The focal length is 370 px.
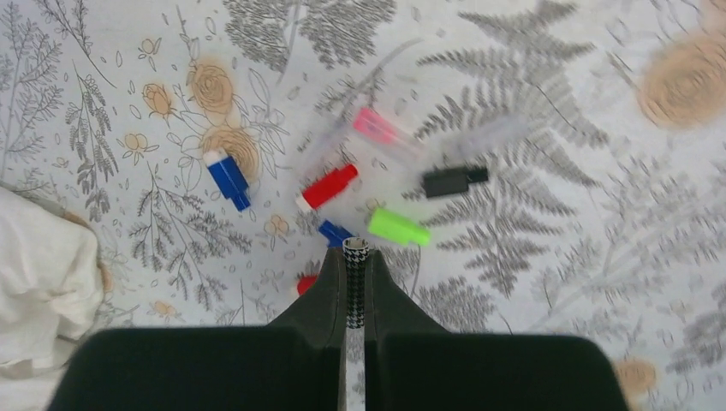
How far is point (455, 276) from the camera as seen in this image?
0.741 feet

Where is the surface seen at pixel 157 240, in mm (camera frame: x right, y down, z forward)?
(-152, 23, 269)

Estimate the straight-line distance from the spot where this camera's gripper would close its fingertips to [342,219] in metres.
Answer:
0.080

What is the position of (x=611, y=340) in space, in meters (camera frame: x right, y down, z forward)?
(0.149, 0.079, 0.220)

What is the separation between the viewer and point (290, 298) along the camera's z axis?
0.263m

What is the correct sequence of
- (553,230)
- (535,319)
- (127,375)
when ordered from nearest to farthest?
(127,375), (553,230), (535,319)

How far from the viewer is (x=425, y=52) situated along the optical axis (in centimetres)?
18.0

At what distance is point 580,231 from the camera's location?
7.79 inches

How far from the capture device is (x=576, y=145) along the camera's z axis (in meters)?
0.181

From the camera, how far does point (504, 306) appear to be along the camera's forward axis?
8.92 inches

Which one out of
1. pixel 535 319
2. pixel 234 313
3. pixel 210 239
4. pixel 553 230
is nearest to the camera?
pixel 553 230

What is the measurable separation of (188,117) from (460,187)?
0.544ft

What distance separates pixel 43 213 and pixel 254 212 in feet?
0.527

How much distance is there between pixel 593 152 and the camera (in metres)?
0.181

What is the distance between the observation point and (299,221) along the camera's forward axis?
0.235m

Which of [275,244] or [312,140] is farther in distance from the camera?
[275,244]

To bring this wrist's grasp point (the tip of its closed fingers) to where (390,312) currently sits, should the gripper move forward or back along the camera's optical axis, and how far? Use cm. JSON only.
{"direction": "back", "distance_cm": 6.6}

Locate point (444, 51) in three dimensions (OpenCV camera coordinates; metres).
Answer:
(0.039, -0.076, 0.177)

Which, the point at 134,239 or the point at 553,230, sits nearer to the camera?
the point at 553,230

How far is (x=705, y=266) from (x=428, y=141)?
0.520 feet

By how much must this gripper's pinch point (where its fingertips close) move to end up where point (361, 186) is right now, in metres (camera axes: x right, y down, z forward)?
(0.000, -0.032, 0.066)

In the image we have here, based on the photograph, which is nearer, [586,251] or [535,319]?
[586,251]

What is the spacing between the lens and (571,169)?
0.610 feet

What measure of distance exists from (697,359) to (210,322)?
0.327m

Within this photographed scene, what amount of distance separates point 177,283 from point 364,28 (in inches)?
9.04

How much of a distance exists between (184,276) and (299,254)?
101mm

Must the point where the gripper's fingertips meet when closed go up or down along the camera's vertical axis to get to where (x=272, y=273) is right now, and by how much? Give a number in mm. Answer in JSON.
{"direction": "down", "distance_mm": 26}
